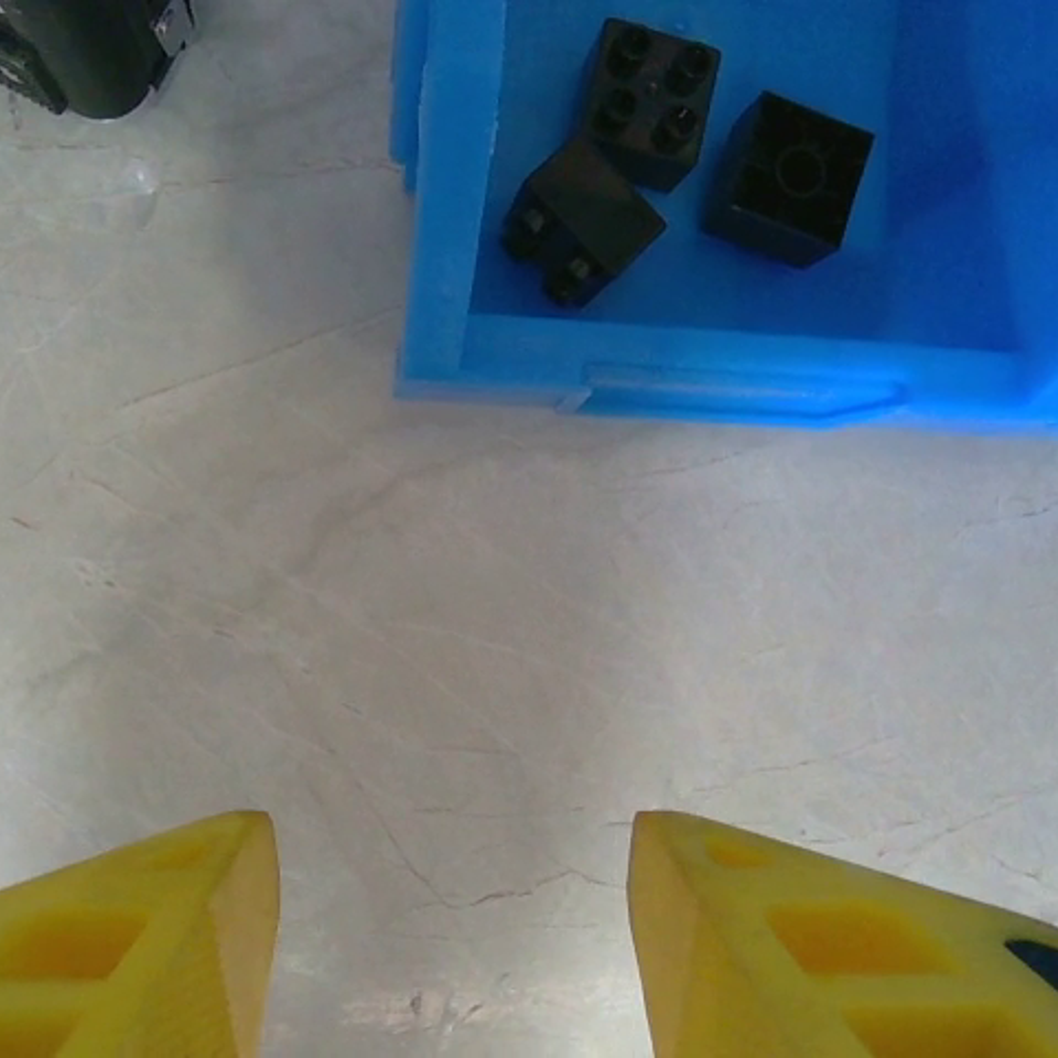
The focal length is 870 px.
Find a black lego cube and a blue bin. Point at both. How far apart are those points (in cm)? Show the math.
Black lego cube: pixel (790, 175), depth ≈ 22.0 cm
Blue bin: pixel (990, 298), depth ≈ 19.9 cm
Difference in the image plane ≈ 5.3 cm
Depth difference = 22.0 - 19.9 = 2.1 cm
Distance = √(difference in the image plane² + depth difference²) = √(5.3² + 2.1²) = 5.7 cm
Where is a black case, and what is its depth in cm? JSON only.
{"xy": [89, 56], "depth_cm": 18.2}
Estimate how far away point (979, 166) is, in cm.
20.5
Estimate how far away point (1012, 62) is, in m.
0.20
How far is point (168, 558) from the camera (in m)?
0.23
